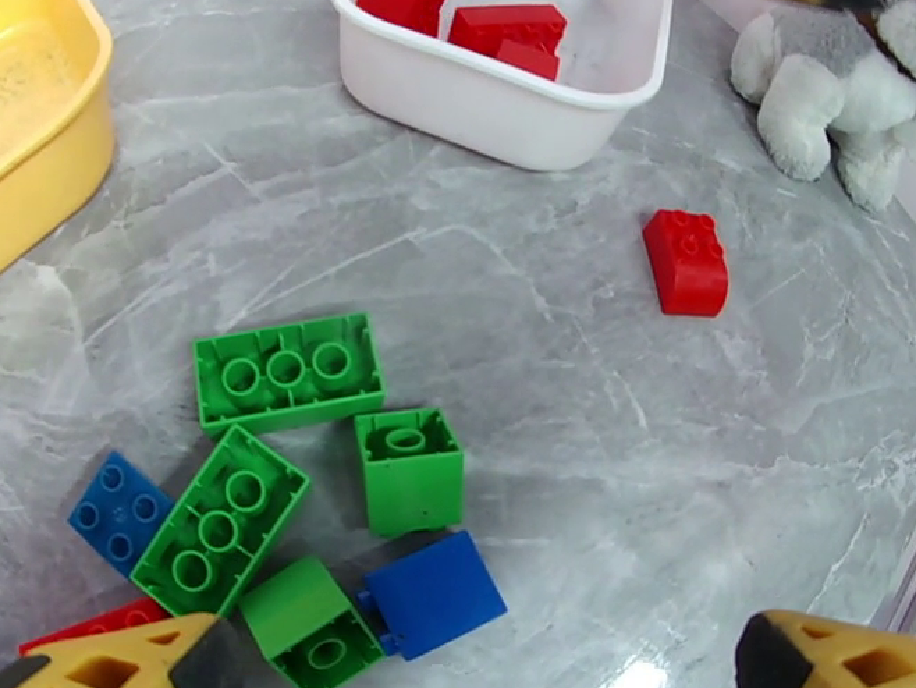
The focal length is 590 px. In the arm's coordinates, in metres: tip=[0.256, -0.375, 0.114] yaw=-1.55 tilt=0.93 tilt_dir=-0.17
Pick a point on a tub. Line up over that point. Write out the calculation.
Tub: pixel (511, 117)
Where the gripper would land: (426, 634)
Gap right in the picture ≈ 0.023 m
Gap up in the picture ≈ 0.200 m
Picture right, in the arm's axes = (cos(yaw), sin(yaw)) = (cos(-1.55), sin(-1.55)) = (0.021, -1.000)
Picture up, in the arm's axes = (-sin(yaw), cos(yaw)) = (1.000, 0.021)
Move = gap right × picture right + gap up × picture up = 0.023 × (0.021, -1.000) + 0.200 × (1.000, 0.021) = (0.200, -0.019) m
New position = tip + move = (0.256, -0.375) + (0.200, -0.019) = (0.456, -0.394) m
Distance to move = √(0.200² + (-0.019)²) = 0.201 m
Lined up before moving (within 0.02 m)? 0.201 ≥ 0.02, so no
